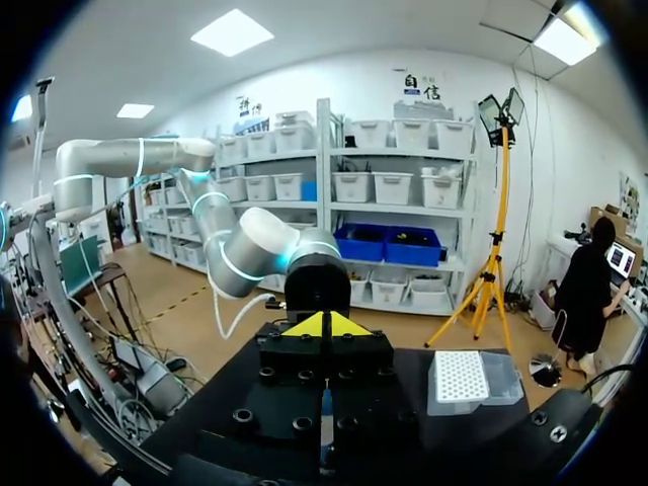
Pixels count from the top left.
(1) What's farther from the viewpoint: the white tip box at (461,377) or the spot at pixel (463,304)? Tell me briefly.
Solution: The more distant is the spot at pixel (463,304).
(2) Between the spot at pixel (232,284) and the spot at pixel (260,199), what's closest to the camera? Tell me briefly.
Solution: The spot at pixel (232,284), it seems.
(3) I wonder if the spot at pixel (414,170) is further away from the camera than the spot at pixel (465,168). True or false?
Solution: True.
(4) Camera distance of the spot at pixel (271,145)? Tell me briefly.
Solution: That's 5.8 ft.
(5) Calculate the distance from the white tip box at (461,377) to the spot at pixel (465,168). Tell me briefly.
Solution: I get 5.6 ft.
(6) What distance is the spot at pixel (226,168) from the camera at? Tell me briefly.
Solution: Estimated at 7.4 ft.
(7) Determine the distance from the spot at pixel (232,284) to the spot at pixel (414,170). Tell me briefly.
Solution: roughly 5.9 ft
